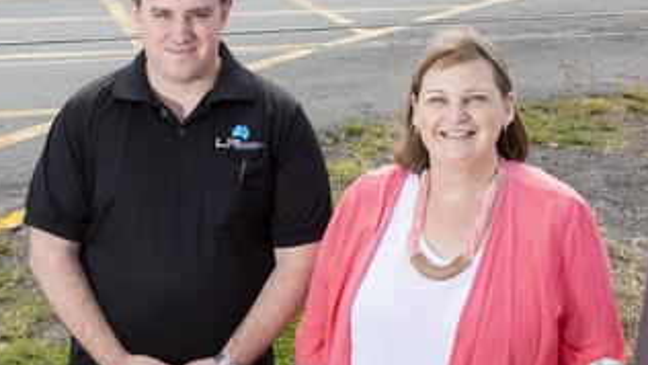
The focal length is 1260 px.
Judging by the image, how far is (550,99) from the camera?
9.27m

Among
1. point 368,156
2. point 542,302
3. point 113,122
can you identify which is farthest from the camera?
point 368,156

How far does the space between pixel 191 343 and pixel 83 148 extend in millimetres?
500

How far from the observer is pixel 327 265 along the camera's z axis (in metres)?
2.54

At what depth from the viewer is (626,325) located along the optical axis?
5.12 m

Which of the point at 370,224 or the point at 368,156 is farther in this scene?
the point at 368,156

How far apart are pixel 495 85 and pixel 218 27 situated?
638 mm

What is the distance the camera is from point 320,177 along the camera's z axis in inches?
113

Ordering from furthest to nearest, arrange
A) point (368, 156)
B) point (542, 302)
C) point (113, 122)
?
point (368, 156)
point (113, 122)
point (542, 302)

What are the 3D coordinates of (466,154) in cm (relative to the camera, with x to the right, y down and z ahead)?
(27, -5, 245)

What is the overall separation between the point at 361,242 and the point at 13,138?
609 centimetres

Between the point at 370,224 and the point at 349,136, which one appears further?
the point at 349,136

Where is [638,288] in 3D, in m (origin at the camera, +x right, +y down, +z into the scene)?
(1.33, 0.45, 5.50)

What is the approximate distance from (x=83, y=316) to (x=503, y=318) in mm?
978

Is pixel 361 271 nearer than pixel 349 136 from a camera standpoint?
Yes

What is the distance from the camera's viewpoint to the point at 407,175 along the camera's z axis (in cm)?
257

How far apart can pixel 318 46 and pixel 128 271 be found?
342 inches

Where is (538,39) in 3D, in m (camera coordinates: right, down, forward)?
(1.93, -1.29, 11.76)

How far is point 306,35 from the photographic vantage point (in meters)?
11.9

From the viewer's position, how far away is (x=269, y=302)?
2.81 m

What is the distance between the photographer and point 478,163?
2468 millimetres

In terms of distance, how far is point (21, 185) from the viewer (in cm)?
716

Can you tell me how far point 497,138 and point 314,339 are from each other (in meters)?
0.56
